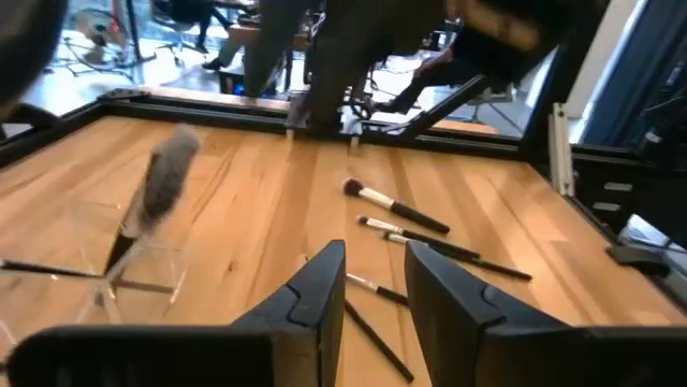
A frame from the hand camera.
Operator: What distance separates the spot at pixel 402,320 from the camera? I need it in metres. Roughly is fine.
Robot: Estimated at 0.28 m.
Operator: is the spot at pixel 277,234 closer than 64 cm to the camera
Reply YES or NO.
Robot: YES
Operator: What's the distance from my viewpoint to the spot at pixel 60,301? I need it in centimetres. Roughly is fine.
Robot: The depth is 25 cm.
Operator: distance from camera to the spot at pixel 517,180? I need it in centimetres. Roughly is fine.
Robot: Maybe 53 cm.
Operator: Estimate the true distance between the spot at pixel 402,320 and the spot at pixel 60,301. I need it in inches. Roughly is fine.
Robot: Estimated: 10 in.
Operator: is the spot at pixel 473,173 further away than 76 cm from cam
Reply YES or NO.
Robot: NO
